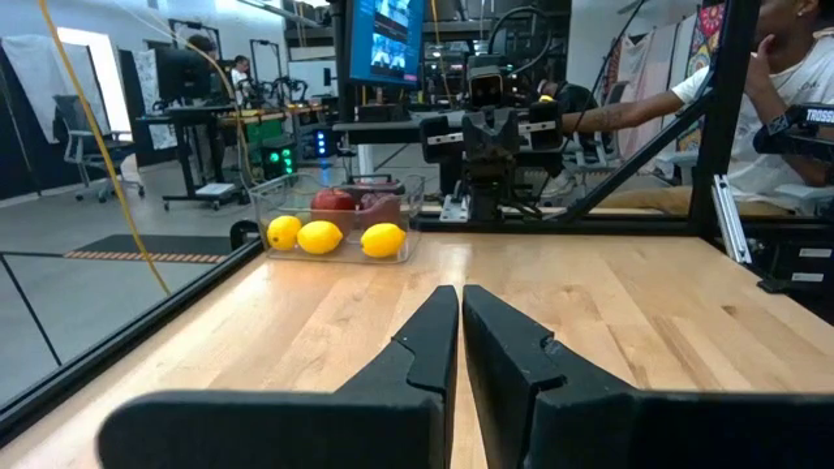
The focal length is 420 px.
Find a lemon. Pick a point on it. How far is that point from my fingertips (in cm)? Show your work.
Where the fingertips would meet: pixel (459, 312), depth: about 11.0 cm
Lemon: pixel (383, 239), depth: about 62.4 cm
Forward = object depth - fingertip depth = 62.4 - 11.0 = 51.4 cm
Right of the fingertips: about -6.4 cm
Down from the fingertips: about -1.9 cm
Straight-line distance = sqrt(forward^2 + right^2 + down^2) = sqrt(51.4^2 + (-6.4)^2 + (-1.9)^2) = 51.8 cm
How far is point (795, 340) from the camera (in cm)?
42.0
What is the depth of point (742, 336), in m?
0.43
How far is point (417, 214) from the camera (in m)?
0.80
